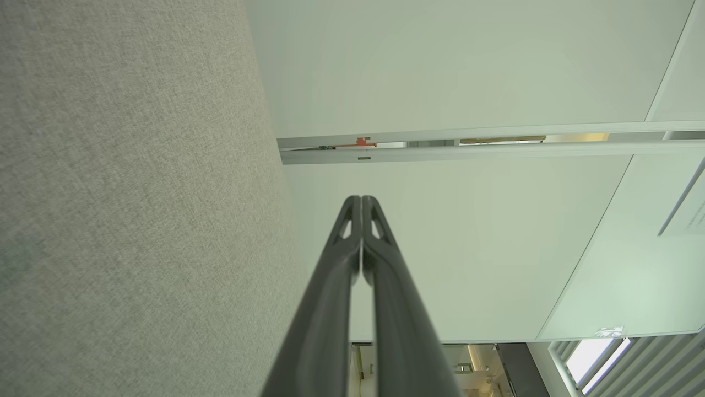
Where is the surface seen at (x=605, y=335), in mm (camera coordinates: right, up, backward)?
(1063, -617, -1070)

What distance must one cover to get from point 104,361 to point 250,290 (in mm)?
158

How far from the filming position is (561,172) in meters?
0.753

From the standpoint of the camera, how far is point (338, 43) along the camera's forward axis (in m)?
0.633

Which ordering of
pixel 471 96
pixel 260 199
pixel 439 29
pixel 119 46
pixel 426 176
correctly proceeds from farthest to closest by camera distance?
1. pixel 426 176
2. pixel 471 96
3. pixel 439 29
4. pixel 260 199
5. pixel 119 46

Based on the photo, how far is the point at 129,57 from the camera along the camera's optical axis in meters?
0.160

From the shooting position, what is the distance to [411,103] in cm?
69.1

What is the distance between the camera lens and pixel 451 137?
0.727 meters

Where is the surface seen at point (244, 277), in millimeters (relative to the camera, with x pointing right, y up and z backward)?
(-114, -94, -284)

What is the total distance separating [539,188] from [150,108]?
3.001 ft

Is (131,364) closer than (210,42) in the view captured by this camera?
Yes

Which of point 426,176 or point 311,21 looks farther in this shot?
point 426,176

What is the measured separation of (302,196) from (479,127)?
543 millimetres

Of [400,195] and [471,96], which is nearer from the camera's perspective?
[471,96]

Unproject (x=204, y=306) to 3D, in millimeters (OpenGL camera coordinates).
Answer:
(-123, -97, -219)

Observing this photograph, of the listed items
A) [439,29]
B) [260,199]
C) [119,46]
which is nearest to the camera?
[119,46]

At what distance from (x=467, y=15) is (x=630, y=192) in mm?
714

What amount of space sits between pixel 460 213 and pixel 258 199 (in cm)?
68.4

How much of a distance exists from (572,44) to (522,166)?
312 mm

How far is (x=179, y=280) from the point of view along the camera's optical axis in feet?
0.638

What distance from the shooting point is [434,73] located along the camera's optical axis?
653 millimetres

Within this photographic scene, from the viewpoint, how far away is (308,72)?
667mm

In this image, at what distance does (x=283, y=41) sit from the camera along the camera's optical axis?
635 mm
